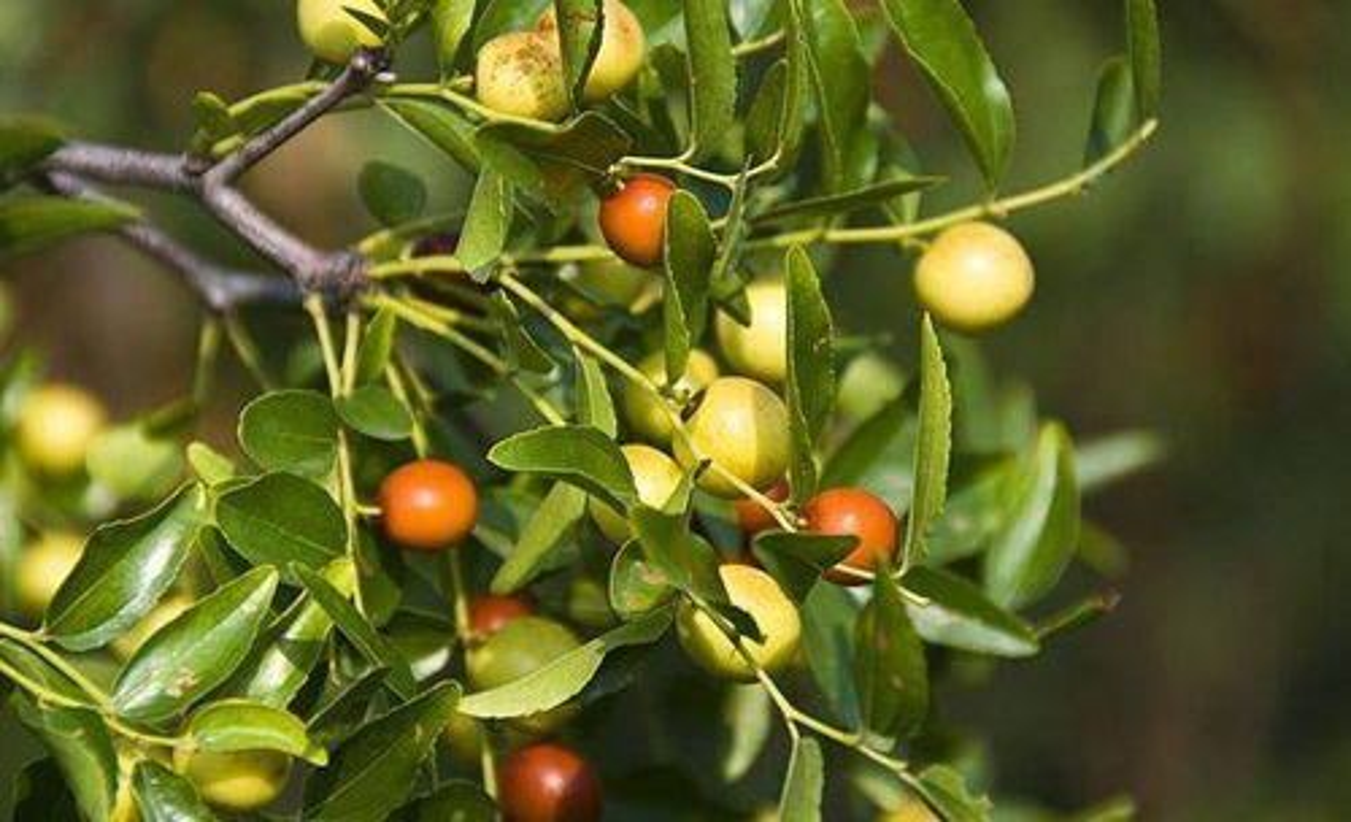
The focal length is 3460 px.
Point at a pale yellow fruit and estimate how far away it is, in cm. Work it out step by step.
Pixel: (760, 612)
Edge pixels: (684, 650), (795, 607)
Size in pixels = √((795 − 684)² + (650 − 607)²) = 119 px
Physical size ≈ 2.1 cm
Depth = focal length × physical size / size in pixels = 3460 × 2.1 / 119 = 61.1 cm
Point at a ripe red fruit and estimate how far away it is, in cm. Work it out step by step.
Pixel: (428, 504)
Edge pixels: (382, 504), (476, 506)
Size in pixels = √((476 − 382)² + (506 − 504)²) = 94 px
Physical size ≈ 1.8 cm
Depth = focal length × physical size / size in pixels = 3460 × 1.8 / 94 = 66.3 cm
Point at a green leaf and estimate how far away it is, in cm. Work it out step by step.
Pixel: (930, 444)
Edge pixels: (922, 558), (928, 315)
Size in pixels = √((928 − 922)² + (558 − 315)²) = 243 px
Physical size ≈ 4.2 cm
Depth = focal length × physical size / size in pixels = 3460 × 4.2 / 243 = 59.8 cm
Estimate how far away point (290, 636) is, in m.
0.61
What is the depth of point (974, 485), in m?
0.76
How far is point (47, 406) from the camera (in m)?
0.83
